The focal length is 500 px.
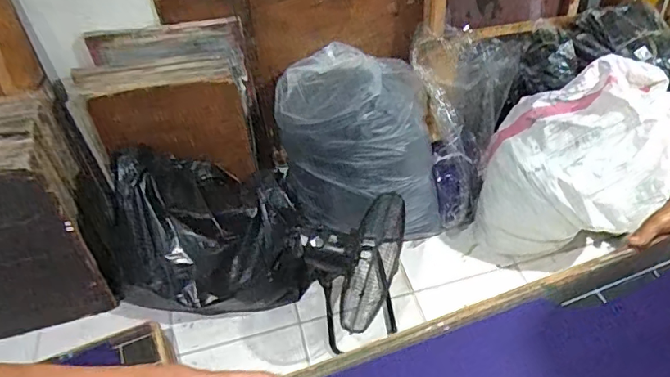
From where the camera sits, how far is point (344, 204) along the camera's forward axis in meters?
1.832

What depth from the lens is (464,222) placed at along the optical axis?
1.895m

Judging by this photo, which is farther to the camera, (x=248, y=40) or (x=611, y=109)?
(x=248, y=40)

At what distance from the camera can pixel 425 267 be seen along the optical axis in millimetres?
1896

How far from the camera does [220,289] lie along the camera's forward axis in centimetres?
163.2

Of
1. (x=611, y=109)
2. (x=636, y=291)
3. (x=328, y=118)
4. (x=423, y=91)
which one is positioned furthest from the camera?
(x=423, y=91)

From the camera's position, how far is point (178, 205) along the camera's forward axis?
63.59 inches

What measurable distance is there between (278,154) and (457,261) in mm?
876

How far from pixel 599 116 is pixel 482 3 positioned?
2.283 ft

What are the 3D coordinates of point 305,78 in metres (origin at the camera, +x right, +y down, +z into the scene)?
(-0.099, -0.402, 1.885)

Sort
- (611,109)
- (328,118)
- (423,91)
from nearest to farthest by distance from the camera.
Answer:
(611,109), (328,118), (423,91)

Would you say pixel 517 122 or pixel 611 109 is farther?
pixel 517 122

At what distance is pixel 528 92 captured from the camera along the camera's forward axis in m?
1.811

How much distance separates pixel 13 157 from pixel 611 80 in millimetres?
1735

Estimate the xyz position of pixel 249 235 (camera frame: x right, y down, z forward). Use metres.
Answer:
(-0.262, 0.151, 1.608)

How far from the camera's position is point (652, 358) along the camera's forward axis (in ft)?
1.913

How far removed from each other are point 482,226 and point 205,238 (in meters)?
0.975

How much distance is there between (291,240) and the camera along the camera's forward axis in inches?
64.06

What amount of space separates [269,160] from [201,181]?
0.431 meters

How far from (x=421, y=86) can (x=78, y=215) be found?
120.6 cm

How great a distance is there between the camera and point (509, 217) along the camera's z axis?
1.700 m

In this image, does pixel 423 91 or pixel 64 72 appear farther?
pixel 423 91

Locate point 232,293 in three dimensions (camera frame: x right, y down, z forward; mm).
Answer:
(-320, 337, 1624)
